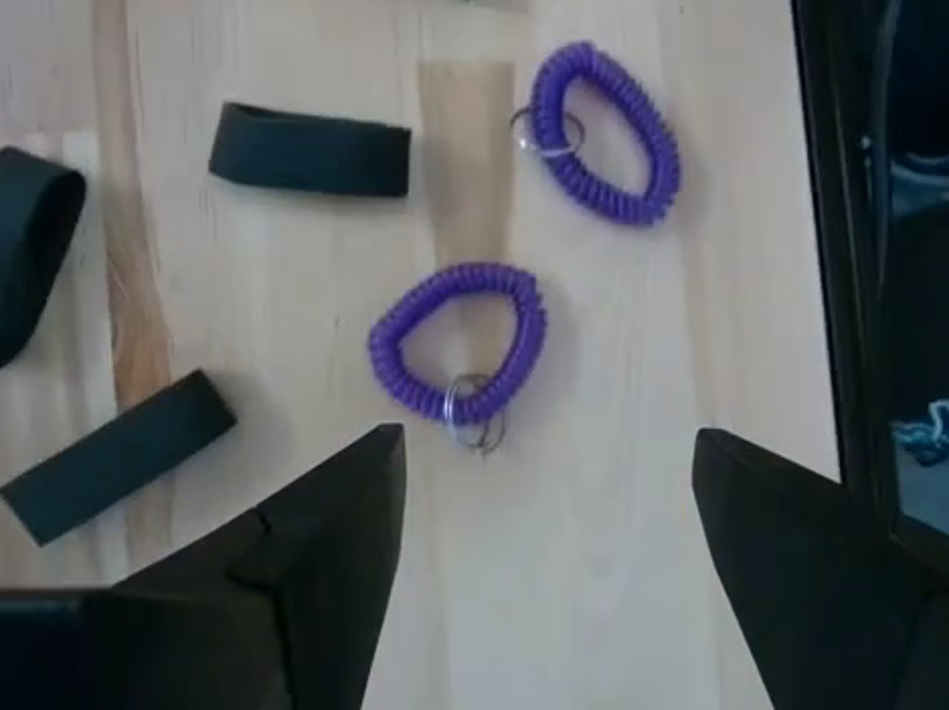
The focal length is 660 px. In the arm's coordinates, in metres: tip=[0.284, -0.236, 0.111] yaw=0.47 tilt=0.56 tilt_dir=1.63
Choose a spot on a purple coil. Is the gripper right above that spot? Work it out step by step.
Purple coil: at (575, 61)
Going straight down, the gripper lands at: (447, 460)
Offset right in the image ~ 0.035 m
Offset up in the image ~ 0.124 m
Image right, in the arm's axes = (cos(yaw), sin(yaw)) = (cos(0.47), sin(0.47)) = (0.892, 0.453)
Image up, in the arm's axes = (-sin(yaw), cos(yaw)) = (-0.453, 0.892)
Move = offset right * image right + offset up * image up = 0.035 * (0.892, 0.453) + 0.124 * (-0.453, 0.892) = (-0.025, 0.126) m
Target = tip + move = (0.284, -0.236) + (-0.025, 0.126) = (0.259, -0.110) m
Length of the move = sqrt((-0.025)**2 + 0.126**2) = 0.128 m
Lined up (within 0.02 m)? 0.128 >= 0.02, so no
